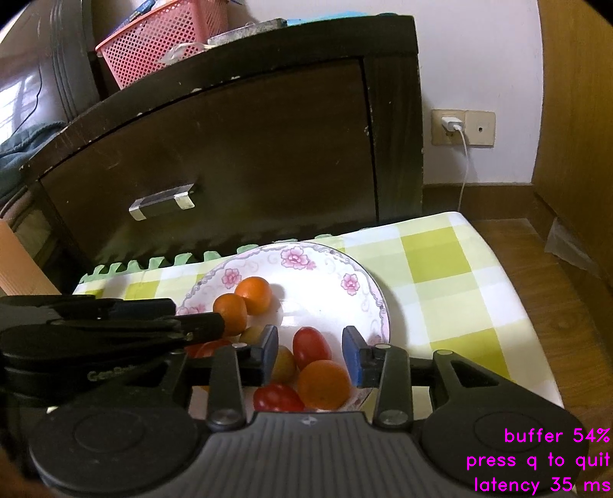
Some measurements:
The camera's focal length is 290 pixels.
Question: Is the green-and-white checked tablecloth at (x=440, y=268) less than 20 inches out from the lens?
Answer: yes

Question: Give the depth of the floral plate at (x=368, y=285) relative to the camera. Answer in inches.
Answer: about 8.3 inches

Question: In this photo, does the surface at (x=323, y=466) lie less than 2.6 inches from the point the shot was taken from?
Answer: yes

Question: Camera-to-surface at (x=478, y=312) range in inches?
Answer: about 7.9 inches

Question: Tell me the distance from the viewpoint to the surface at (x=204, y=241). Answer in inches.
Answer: about 13.0 inches

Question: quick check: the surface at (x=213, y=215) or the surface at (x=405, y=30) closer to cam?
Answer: the surface at (x=405, y=30)

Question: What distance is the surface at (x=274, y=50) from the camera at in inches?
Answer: about 7.1 inches

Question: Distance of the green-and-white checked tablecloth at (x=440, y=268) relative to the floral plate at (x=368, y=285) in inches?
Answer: about 3.2 inches

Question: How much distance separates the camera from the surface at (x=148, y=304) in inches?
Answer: about 7.0 inches

